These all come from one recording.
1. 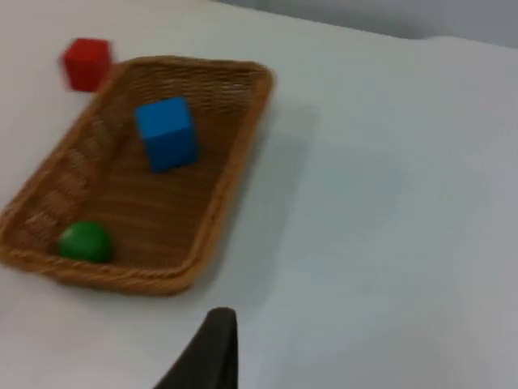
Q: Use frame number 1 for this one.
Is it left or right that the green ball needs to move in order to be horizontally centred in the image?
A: right
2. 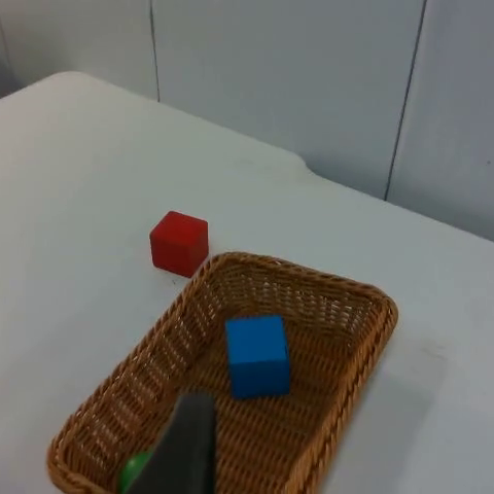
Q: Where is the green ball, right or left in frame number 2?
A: left
